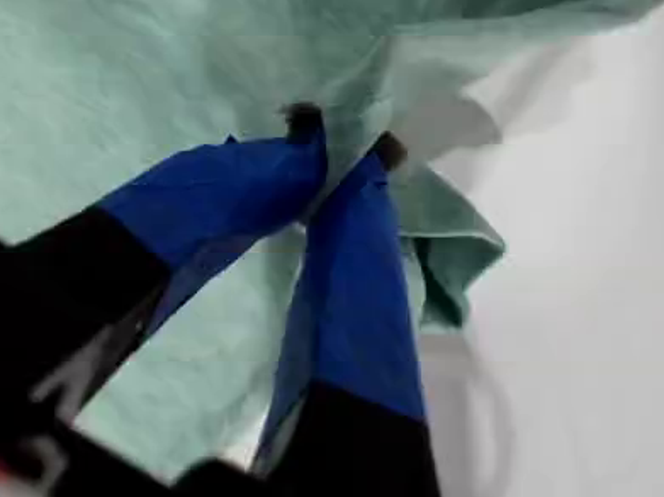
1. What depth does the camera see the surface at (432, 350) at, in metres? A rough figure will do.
0.27 metres.
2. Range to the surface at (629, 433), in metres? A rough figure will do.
0.26 metres.
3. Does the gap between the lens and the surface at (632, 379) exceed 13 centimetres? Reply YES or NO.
YES.
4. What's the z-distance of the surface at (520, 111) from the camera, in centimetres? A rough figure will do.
24 centimetres.
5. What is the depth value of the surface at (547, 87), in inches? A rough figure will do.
9 inches.
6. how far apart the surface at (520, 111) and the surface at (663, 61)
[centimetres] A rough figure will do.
4 centimetres.
